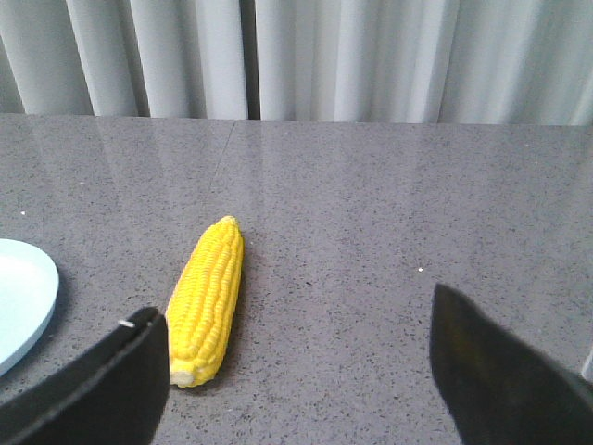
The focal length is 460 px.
Operator: Would moving the gripper 40 centimeters in its pointing direction leave it still before the plate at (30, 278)?
(1) Yes (2) No
Robot: (2)
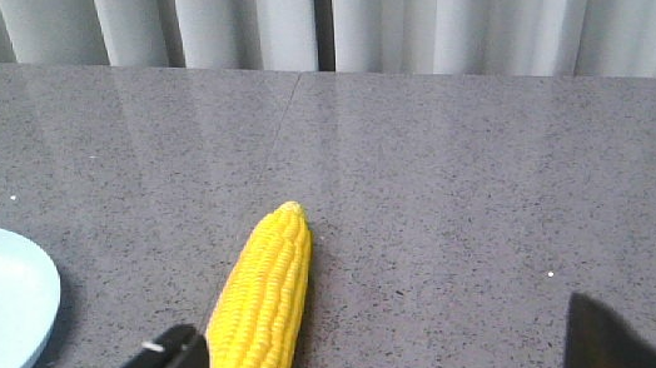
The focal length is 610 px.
Operator: Would moving the gripper 10 centimeters in its pointing direction leave it still before the plate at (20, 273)?
(1) No (2) Yes
Robot: (2)
